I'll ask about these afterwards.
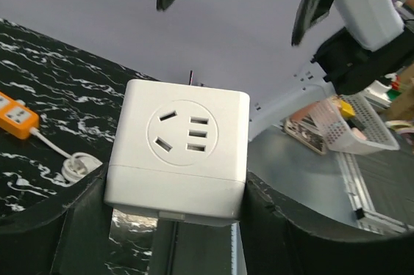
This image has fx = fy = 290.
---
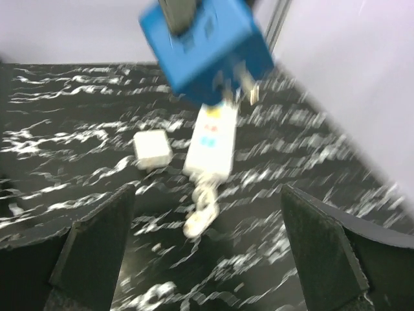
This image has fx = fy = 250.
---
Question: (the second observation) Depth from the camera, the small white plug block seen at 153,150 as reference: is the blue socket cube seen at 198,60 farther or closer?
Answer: closer

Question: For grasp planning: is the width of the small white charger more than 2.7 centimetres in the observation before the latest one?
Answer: Yep.

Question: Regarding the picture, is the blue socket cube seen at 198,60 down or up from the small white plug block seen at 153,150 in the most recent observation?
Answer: up

